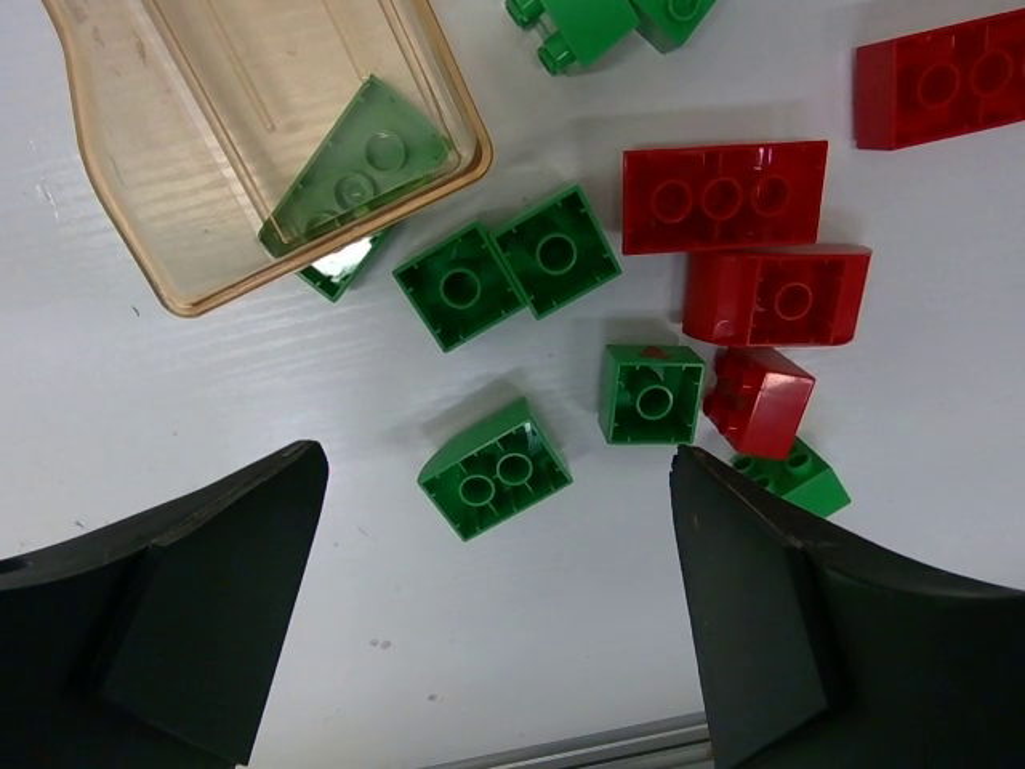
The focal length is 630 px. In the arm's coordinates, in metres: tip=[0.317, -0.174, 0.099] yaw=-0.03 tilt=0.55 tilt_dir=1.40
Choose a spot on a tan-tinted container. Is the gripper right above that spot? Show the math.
Tan-tinted container: pixel (258, 135)
Spot straight below the gripper: (476, 355)
Offset right in the picture ≈ -0.069 m
Offset up in the picture ≈ 0.075 m
Picture right, in the arm's axes = (cos(yaw), sin(yaw)) = (cos(-0.03), sin(-0.03)) = (1.000, -0.030)
Picture up, in the arm's axes = (-sin(yaw), cos(yaw)) = (0.030, 1.000)
Move = offset right × picture right + offset up × picture up = -0.069 × (1.000, -0.030) + 0.075 × (0.030, 1.000) = (-0.067, 0.077) m
New position = tip + move = (0.317, -0.174) + (-0.067, 0.077) = (0.250, -0.097) m
Distance to move = √((-0.067)² + 0.077²) = 0.102 m
Lined up (within 0.02 m)? 0.102 ≥ 0.02, so no
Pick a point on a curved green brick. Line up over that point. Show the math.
Curved green brick: pixel (649, 383)
Spot straight below the gripper: (476, 355)
Offset right in the picture ≈ 0.059 m
Offset up in the picture ≈ -0.005 m
Picture right, in the arm's axes = (cos(yaw), sin(yaw)) = (cos(-0.03), sin(-0.03)) = (1.000, -0.030)
Picture up, in the arm's axes = (-sin(yaw), cos(yaw)) = (0.030, 1.000)
Move = offset right × picture right + offset up × picture up = 0.059 × (1.000, -0.030) + (-0.005) × (0.030, 1.000) = (0.059, -0.007) m
New position = tip + move = (0.317, -0.174) + (0.059, -0.007) = (0.376, -0.181) m
Distance to move = √(0.059² + (-0.007)²) = 0.059 m
Lined up before the move (within 0.02 m)? 0.059 ≥ 0.02, so no
